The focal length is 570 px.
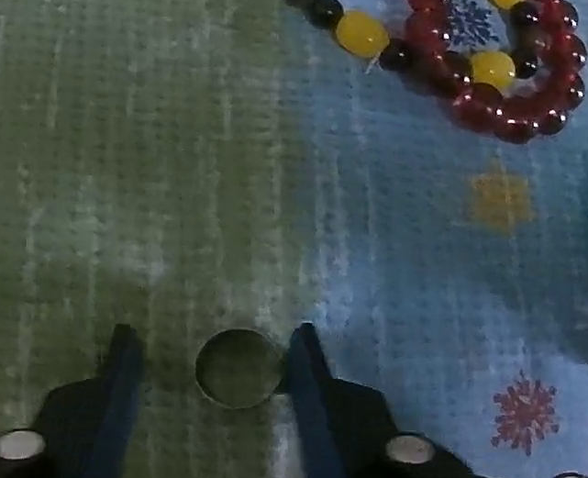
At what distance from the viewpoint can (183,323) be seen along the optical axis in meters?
0.125

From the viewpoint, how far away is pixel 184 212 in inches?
5.21

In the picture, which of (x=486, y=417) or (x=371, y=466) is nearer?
(x=371, y=466)

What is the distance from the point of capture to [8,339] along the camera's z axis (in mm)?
114

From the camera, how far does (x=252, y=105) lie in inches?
5.63

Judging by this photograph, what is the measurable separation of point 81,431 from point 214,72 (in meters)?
0.098

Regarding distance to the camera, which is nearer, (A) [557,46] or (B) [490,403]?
(B) [490,403]

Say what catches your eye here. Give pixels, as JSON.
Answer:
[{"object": "small round ring", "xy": [238, 382]}, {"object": "red bead bracelet", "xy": [498, 28]}]

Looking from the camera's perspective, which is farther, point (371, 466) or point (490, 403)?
point (490, 403)

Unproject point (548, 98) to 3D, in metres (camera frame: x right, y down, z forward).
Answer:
(0.080, -0.041, 0.158)

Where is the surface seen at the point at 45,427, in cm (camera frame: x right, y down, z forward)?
(-3.9, 3.1, 8.2)

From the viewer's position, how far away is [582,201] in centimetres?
15.6

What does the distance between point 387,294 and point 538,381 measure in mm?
50

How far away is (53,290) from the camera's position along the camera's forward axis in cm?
12.0

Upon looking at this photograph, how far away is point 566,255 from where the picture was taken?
15.1 centimetres

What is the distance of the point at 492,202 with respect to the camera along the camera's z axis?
5.94 inches

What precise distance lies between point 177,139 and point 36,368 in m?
0.065

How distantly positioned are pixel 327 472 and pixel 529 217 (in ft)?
0.328
